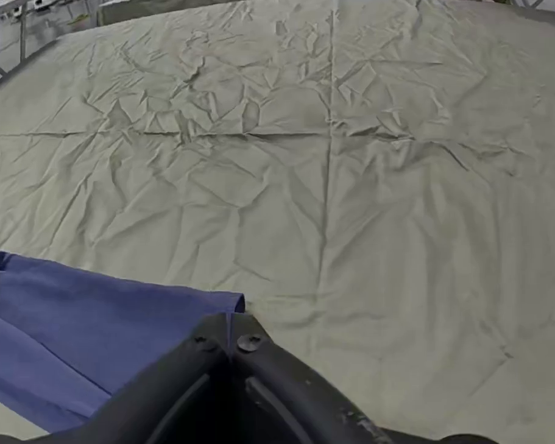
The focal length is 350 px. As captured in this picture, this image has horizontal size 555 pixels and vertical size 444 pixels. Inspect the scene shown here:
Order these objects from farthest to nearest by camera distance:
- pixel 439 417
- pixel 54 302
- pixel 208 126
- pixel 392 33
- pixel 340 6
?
pixel 340 6
pixel 392 33
pixel 208 126
pixel 54 302
pixel 439 417

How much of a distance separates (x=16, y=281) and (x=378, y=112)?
491mm

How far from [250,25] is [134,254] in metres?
0.654

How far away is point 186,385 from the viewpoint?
7.0 cm

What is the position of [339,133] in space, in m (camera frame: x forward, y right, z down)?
(0.429, 0.081, -0.112)

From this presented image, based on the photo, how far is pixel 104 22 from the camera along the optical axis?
138.8 centimetres

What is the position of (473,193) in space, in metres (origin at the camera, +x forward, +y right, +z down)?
(0.343, 0.216, -0.024)

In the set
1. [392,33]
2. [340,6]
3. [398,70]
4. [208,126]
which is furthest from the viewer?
[340,6]

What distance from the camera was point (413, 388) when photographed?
23.1 centimetres

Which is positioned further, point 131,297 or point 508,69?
point 508,69

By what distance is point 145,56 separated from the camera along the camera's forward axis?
68.7cm

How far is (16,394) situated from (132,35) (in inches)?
37.38

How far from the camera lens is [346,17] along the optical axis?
0.724m

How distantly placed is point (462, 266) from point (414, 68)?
0.389 meters

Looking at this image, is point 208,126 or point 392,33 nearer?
point 208,126

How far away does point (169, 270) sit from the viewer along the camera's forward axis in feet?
1.049

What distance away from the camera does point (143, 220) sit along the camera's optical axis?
0.364 metres

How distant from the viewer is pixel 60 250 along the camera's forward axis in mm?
343

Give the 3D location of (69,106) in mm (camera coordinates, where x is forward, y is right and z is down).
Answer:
(571, -410, -220)

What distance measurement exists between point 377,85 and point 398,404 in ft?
1.455

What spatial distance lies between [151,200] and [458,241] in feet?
1.092

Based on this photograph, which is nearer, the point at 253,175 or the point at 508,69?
the point at 253,175

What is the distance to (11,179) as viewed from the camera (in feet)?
1.423
